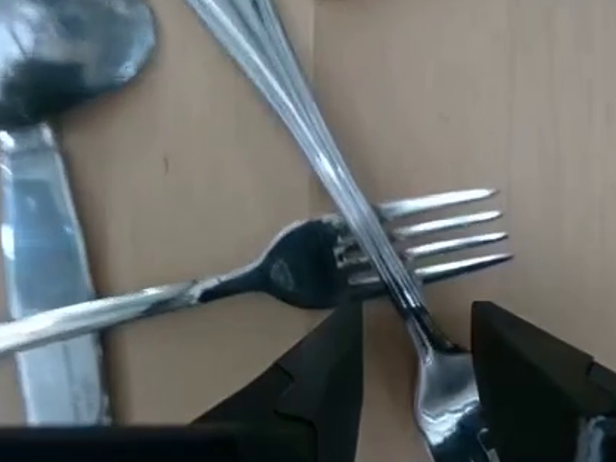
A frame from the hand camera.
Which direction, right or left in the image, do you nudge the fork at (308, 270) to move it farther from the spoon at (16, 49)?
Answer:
Right
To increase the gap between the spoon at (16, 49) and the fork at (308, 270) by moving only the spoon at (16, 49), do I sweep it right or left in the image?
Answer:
Left
